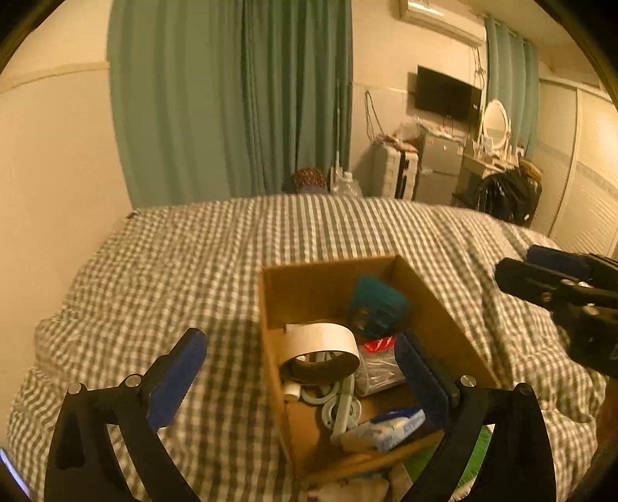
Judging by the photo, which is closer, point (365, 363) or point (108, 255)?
point (365, 363)

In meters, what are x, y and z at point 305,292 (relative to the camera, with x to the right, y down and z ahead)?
(0.007, 0.035, 0.294)

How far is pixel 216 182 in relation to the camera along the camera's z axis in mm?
1317

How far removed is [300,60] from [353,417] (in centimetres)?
235.5

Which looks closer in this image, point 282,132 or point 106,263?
point 106,263

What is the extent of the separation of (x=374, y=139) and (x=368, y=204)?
5.523 ft

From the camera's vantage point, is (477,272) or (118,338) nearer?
(118,338)

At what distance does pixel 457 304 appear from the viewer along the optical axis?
1.108 ft

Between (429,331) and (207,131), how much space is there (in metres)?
1.376

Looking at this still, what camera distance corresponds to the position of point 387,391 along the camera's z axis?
0.238m

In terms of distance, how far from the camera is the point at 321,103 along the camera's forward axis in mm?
1785

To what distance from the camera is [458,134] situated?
5.473ft

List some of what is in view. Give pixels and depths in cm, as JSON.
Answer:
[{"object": "box", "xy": [441, 312], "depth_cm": 22.0}, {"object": "bed", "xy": [193, 263], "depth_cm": 42.1}]

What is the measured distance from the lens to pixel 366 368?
0.762 ft

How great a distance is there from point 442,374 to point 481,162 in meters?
2.328

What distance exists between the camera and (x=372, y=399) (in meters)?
0.232

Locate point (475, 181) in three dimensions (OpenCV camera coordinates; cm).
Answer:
(156.7, -74.0, 160.8)

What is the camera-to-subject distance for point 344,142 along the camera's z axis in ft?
6.331
